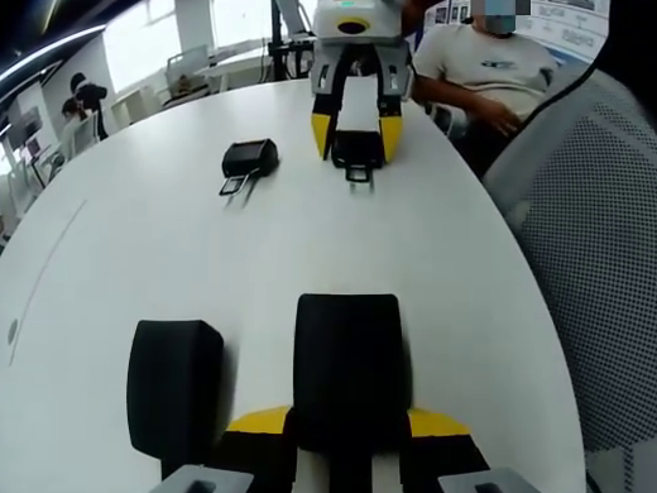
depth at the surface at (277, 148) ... 30.1 centimetres
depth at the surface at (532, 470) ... 7.3 centimetres
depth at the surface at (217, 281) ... 17.3 centimetres
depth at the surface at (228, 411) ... 11.4 centimetres
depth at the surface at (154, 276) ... 18.0 centimetres
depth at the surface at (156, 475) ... 8.3 centimetres
